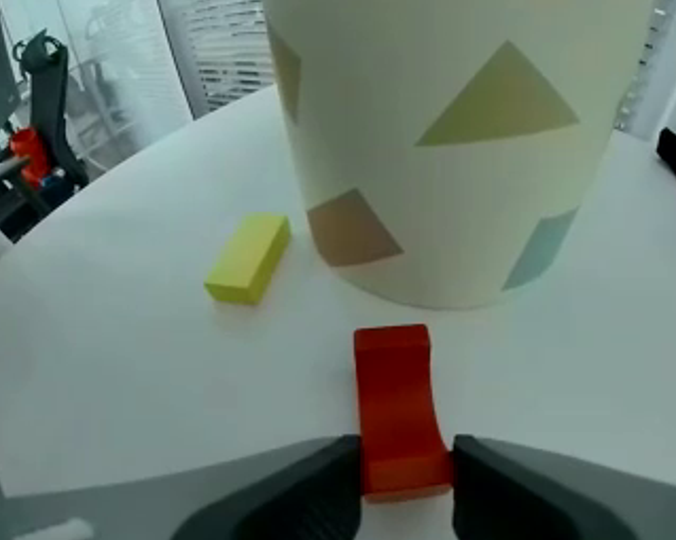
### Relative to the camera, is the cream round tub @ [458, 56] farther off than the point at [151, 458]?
No.

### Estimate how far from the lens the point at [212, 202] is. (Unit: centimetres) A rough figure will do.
26 cm.

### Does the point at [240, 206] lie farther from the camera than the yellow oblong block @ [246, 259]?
Yes.

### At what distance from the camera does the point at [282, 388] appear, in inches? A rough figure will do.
6 in.

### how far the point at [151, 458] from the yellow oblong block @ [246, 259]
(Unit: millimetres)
112 mm.

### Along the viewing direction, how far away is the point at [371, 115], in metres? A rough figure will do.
0.10 m.

